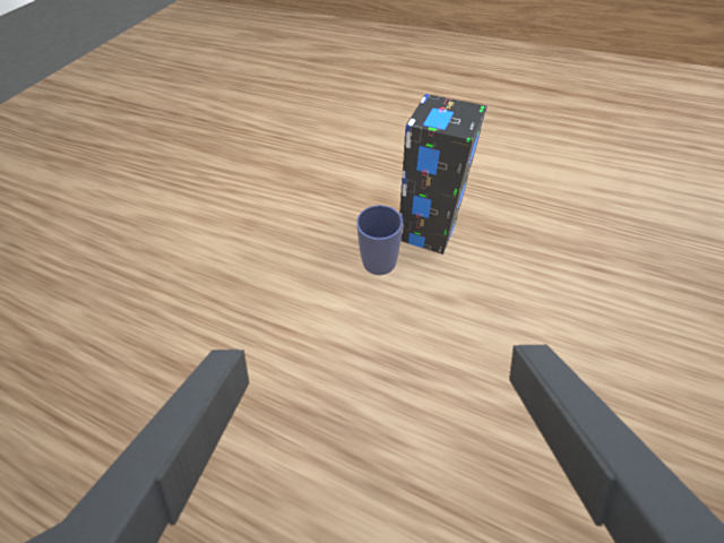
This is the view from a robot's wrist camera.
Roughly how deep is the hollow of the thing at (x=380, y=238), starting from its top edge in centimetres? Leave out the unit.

6

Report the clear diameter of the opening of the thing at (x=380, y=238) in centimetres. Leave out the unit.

4

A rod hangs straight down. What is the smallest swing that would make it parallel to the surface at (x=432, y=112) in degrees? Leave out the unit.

90

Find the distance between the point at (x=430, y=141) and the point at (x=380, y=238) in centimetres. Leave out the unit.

10

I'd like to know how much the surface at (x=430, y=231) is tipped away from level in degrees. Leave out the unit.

90

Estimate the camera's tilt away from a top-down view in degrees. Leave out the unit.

34

